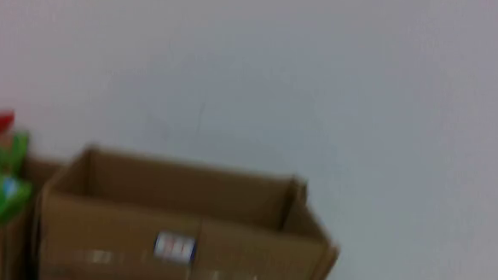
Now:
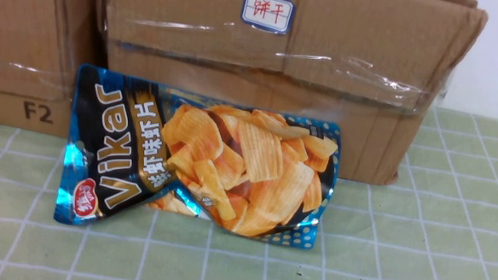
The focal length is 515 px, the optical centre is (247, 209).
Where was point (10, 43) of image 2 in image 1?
out of view
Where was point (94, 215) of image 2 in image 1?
out of view
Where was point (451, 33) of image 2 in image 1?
[313, 265]
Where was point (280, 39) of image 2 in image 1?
[185, 269]
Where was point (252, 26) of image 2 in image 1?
[162, 259]
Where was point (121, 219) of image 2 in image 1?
out of view
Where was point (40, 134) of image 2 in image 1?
out of view
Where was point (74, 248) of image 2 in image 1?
out of view
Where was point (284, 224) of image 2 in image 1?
out of view
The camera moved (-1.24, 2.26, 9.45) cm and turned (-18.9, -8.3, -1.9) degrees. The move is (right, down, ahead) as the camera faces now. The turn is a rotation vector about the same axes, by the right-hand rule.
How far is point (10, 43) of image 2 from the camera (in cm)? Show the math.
In image 1: out of view, so can't triangulate
Depth by eye ≈ 42.0 cm
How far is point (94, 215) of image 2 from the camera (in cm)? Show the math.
In image 1: out of view, so can't triangulate
Depth by eye ≈ 40.8 cm
